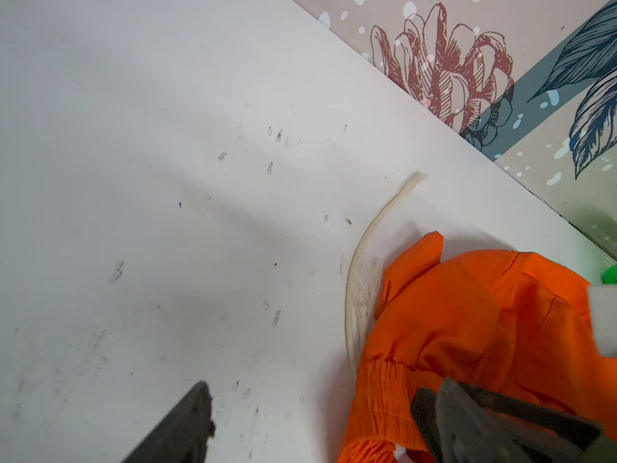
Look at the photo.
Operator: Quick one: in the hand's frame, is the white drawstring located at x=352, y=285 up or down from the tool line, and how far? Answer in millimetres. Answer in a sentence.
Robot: In gripper coordinates, the vertical correction needed to align with the white drawstring located at x=352, y=285 is 66 mm down.
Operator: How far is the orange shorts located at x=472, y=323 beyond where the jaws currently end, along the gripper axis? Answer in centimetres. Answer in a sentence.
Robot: The approach-axis offset between the TCP and the orange shorts located at x=472, y=323 is 11.4 cm.
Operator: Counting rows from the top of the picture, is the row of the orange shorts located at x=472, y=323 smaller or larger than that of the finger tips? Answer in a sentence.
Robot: The row number is smaller for the orange shorts located at x=472, y=323.
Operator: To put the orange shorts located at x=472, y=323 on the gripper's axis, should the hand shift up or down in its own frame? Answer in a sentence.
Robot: To aim directly at the orange shorts located at x=472, y=323, the end effector must shift, in its own frame, down.
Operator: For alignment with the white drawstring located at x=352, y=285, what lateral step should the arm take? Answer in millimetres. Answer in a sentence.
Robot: The lateral offset of the white drawstring located at x=352, y=285 from the gripper fingertips is 27 mm to the right.
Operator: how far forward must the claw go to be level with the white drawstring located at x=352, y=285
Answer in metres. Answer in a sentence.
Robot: In the gripper's forward direction, the gap from the tips to the white drawstring located at x=352, y=285 measures 0.138 m.
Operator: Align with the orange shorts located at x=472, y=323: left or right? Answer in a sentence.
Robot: With the gripper as reference, the orange shorts located at x=472, y=323 sits to the right.
